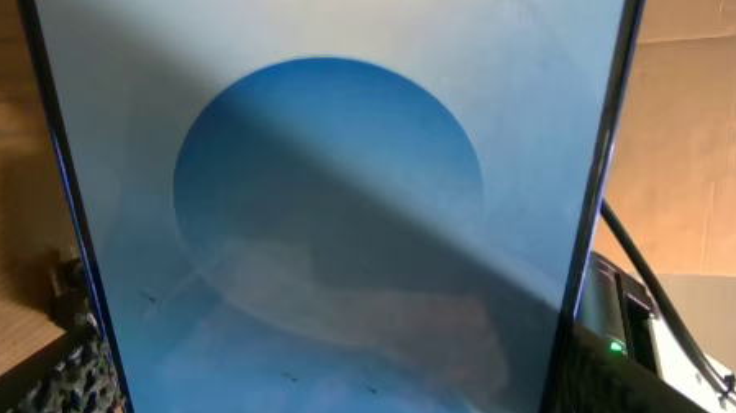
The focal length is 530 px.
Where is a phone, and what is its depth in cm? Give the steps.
Location: (330, 38)
Edges: (61, 162), (605, 162)
Apparent size = 605 - 61 = 544 px
Real size ≈ 7.7 cm
Distance = focal length × real size / apparent size = 530 × 7.7 / 544 = 7.5 cm
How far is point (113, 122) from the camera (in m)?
0.075
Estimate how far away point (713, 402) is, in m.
0.269
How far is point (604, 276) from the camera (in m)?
0.231
